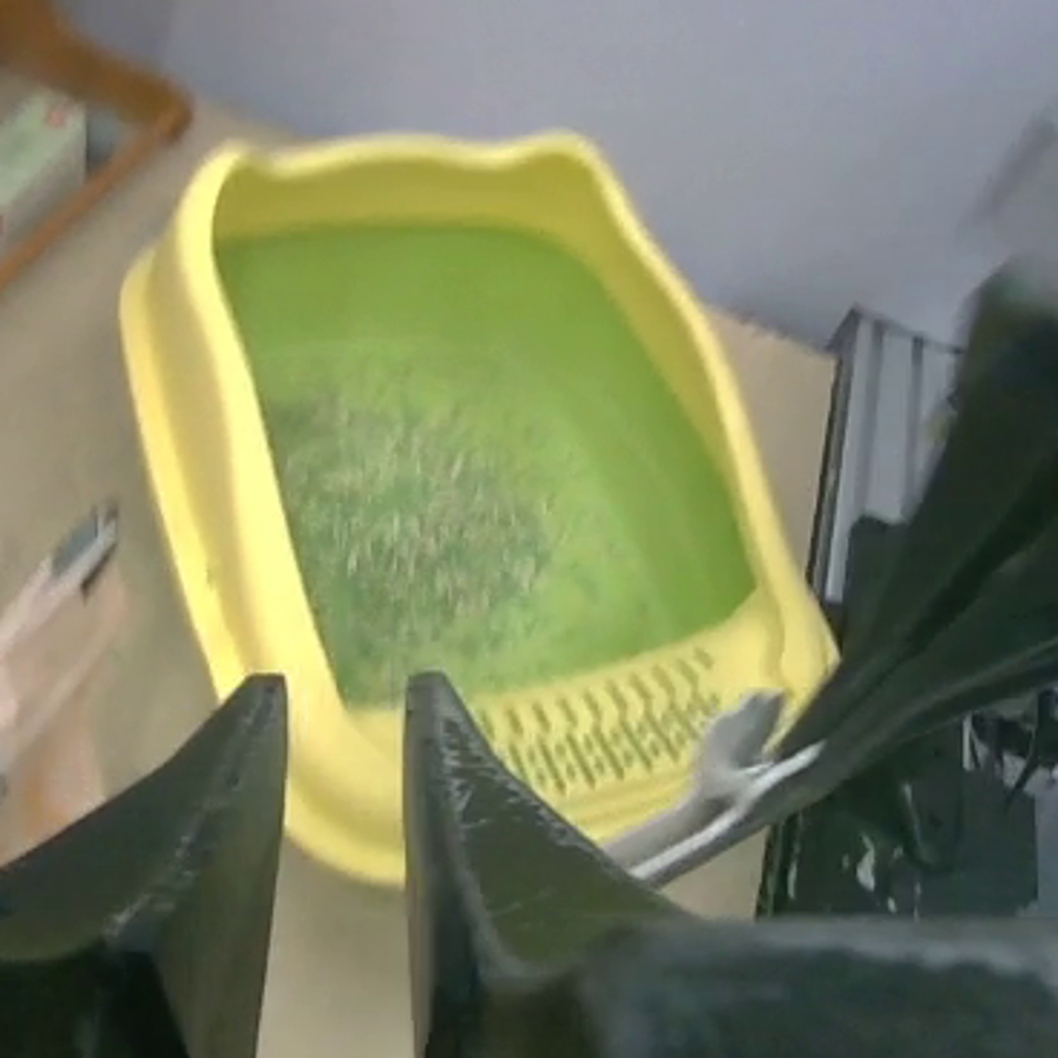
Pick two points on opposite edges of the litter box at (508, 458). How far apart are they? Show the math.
Physical span ≈ 26.8 cm
Edges: (178, 581), (731, 376)
Span in pixels = sqrt((731 - 178)^2 + (581 - 376)^2) = 590 px
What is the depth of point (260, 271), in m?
0.61
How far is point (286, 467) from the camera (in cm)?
58.6
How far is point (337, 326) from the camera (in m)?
0.66
